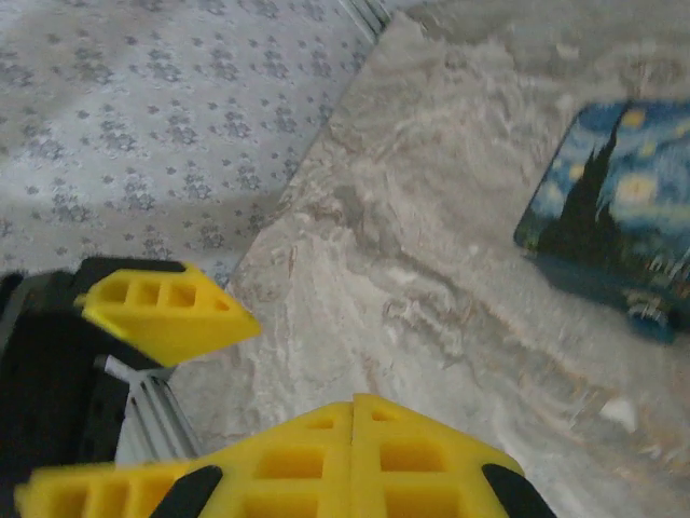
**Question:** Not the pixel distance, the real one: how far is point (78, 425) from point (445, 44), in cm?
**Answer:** 59.2

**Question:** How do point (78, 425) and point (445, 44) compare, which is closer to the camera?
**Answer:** point (78, 425)

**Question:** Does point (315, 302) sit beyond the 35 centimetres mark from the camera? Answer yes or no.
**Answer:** Yes.

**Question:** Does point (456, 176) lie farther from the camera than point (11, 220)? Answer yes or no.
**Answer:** No.

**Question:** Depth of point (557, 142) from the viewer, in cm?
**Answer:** 39.7

